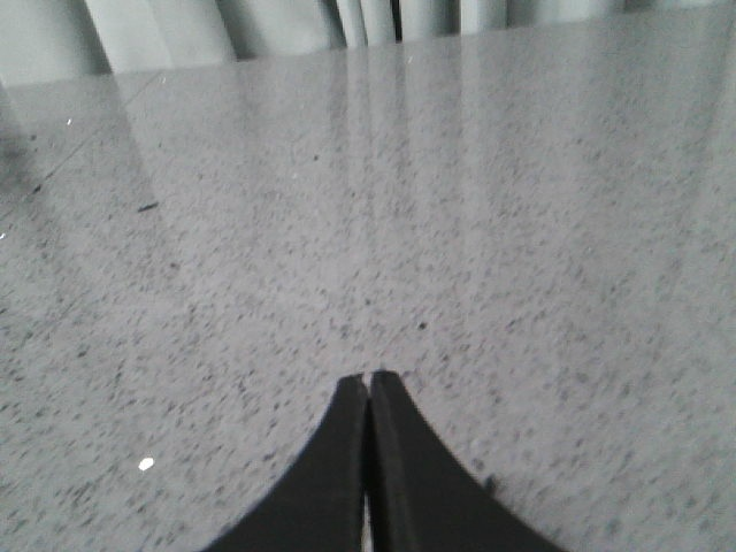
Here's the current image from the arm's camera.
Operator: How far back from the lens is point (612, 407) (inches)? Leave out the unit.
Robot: 6.8
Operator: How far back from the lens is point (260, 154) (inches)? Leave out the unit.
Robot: 14.7
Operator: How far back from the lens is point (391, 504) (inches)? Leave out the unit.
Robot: 2.8
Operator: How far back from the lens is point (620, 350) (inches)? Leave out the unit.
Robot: 7.6
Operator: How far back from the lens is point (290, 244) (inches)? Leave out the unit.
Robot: 10.8
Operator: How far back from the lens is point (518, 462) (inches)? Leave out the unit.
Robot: 6.4
